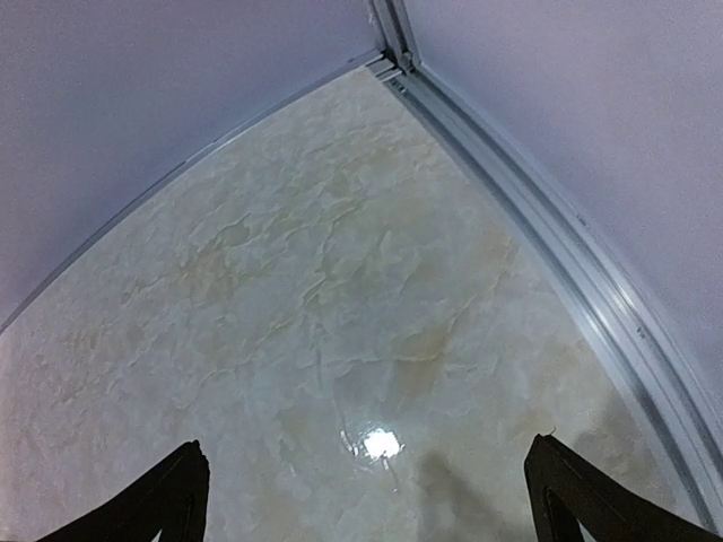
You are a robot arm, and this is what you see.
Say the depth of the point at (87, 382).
about 30.9 centimetres
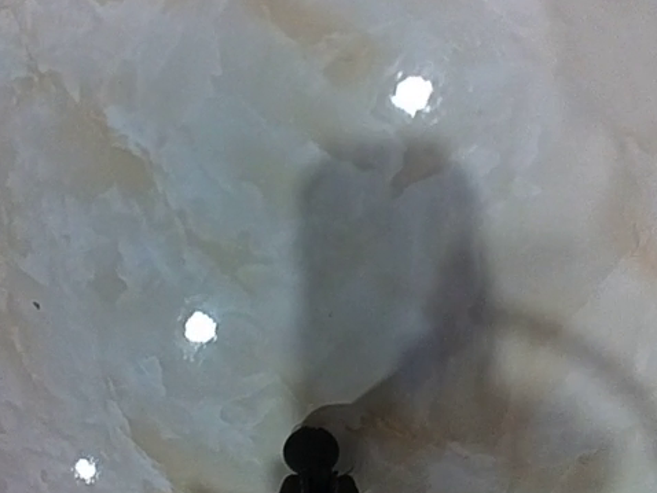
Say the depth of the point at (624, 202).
about 8.7 centimetres
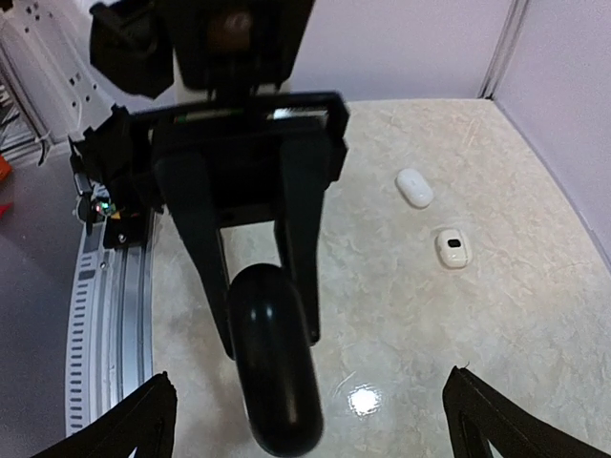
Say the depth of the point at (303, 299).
about 11.4 centimetres
